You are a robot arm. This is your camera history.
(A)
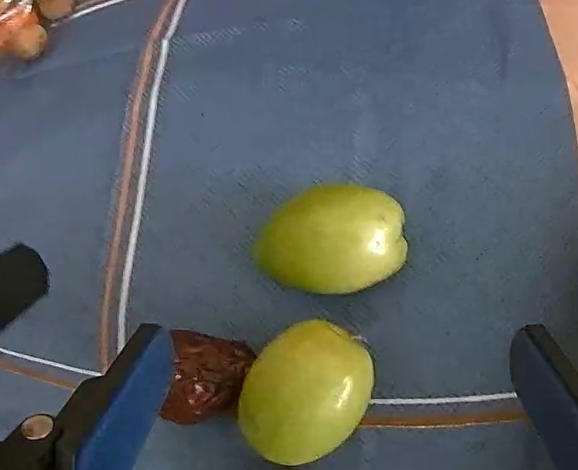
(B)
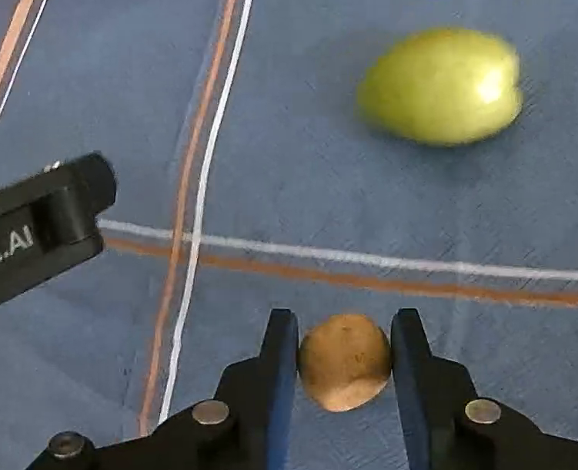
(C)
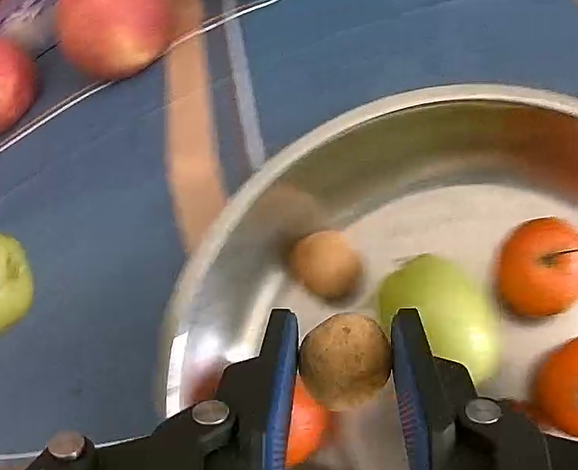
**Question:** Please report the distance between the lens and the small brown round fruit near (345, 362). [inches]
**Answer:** Approximately 4 inches

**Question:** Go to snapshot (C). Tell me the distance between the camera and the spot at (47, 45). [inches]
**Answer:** Approximately 13 inches

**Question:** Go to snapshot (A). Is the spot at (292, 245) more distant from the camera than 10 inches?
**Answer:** Nope

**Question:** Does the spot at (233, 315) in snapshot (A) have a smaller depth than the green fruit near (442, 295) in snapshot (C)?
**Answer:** Nope

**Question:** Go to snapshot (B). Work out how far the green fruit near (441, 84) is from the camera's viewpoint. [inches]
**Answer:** Approximately 5 inches

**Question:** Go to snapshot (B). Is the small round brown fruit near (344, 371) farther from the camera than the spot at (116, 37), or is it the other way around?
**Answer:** The spot at (116, 37)

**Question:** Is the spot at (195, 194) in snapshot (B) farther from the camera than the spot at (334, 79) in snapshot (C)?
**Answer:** Nope

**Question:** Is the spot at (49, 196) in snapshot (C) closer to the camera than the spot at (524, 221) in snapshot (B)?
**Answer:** Nope

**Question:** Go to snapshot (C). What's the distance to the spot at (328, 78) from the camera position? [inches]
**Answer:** Approximately 9 inches

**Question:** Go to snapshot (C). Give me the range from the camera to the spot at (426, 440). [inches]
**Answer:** Approximately 3 inches

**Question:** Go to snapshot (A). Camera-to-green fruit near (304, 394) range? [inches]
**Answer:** Approximately 5 inches

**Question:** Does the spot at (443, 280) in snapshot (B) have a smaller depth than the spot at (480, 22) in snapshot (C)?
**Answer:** Yep

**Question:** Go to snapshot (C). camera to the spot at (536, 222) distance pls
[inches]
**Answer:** Approximately 6 inches

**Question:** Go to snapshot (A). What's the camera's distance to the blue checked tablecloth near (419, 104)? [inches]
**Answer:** Approximately 7 inches

